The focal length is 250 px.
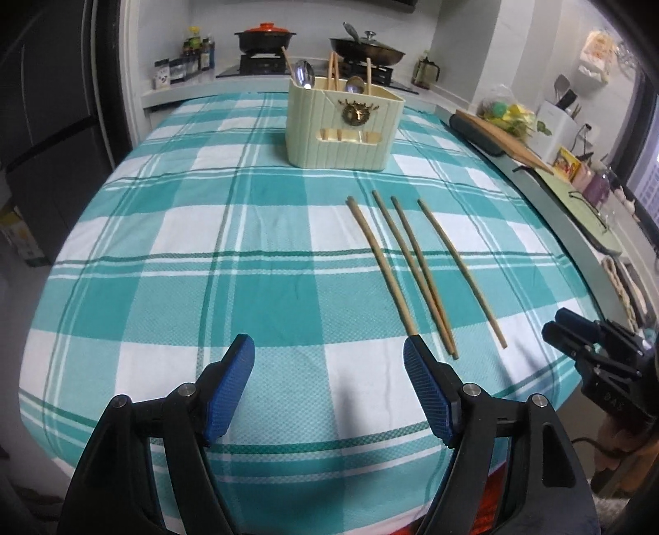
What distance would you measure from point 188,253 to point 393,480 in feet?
0.877

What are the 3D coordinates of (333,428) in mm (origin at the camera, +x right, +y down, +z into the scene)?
(4, 107, 150)

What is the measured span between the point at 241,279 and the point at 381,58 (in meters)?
1.029

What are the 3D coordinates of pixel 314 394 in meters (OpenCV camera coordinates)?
(-0.010, 0.086, 0.166)

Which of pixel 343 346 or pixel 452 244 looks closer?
pixel 343 346

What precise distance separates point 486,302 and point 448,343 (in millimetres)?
82

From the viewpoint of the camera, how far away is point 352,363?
18.6 cm

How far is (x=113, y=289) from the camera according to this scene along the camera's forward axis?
187 mm

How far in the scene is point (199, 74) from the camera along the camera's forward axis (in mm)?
723

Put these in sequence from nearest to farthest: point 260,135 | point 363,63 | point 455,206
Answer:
point 455,206
point 260,135
point 363,63

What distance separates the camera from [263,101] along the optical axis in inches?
22.95

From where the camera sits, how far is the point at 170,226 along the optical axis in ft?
0.819

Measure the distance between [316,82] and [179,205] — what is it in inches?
11.74

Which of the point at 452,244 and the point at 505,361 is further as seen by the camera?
the point at 452,244

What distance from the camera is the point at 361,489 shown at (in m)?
0.122

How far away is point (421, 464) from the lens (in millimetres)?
136

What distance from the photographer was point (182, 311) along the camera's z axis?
191 mm
